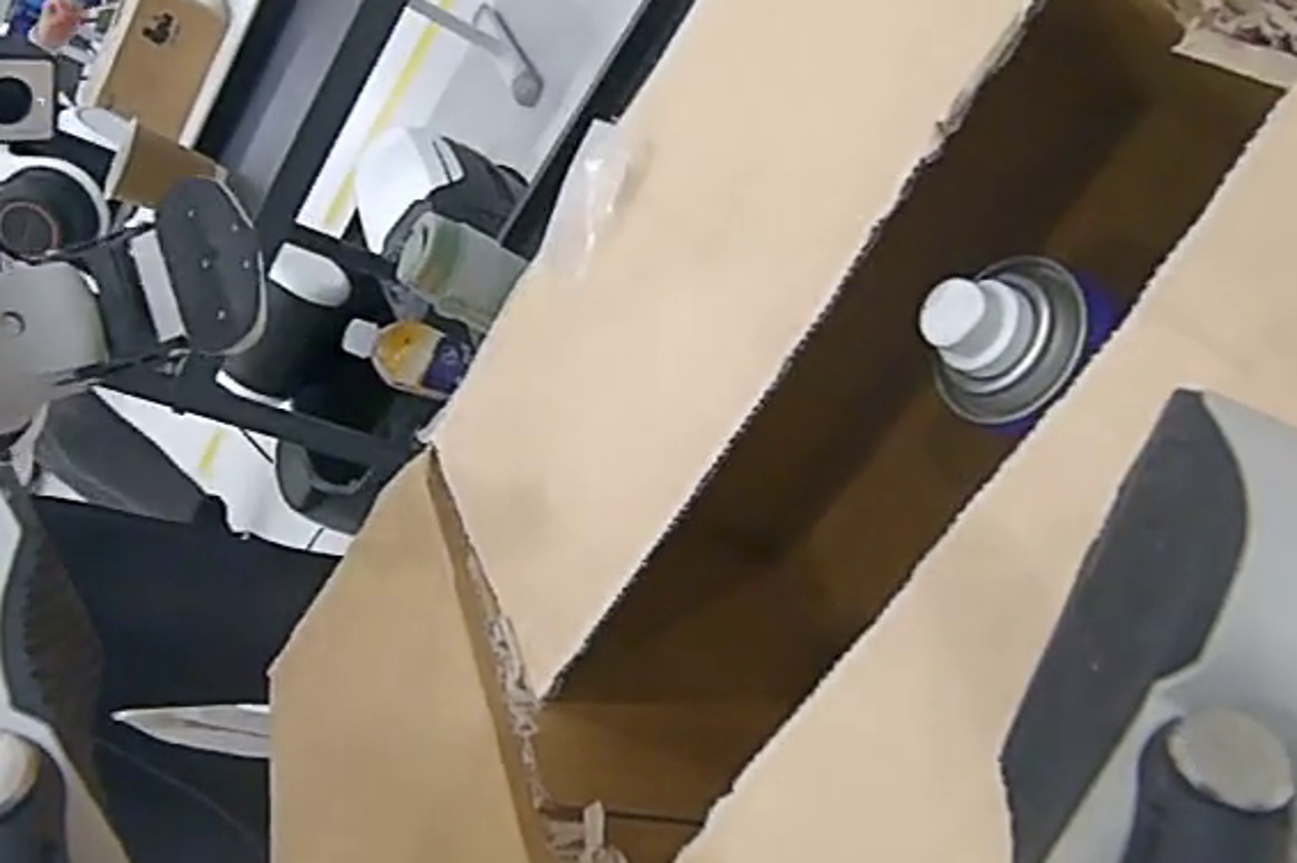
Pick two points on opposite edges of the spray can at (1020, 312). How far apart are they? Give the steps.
Physical size ~ 4.4 cm
Opposite edges: (947, 405), (1060, 262)
Apparent size = sqrt((1060 - 947)**2 + (405 - 262)**2) = 182 px
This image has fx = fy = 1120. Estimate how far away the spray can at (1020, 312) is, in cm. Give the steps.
Depth = focal length * physical size / apparent size = 1120 * 4.4 / 182 = 27.1 cm
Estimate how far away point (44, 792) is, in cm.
7.7
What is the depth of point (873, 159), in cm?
24.5
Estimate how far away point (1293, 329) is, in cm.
15.3
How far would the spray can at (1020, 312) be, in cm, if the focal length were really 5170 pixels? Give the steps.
Depth = focal length * physical size / apparent size = 5170 * 4.4 / 182 = 125.0 cm
